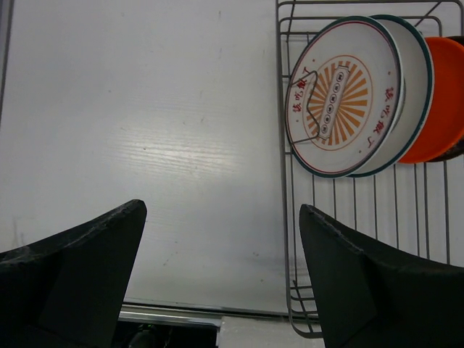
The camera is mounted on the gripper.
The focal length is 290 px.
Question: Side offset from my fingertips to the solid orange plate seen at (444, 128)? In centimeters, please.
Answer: right 24.2 cm

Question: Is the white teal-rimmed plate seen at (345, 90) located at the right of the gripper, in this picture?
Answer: yes

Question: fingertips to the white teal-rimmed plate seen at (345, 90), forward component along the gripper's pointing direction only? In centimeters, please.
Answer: 19.9 cm

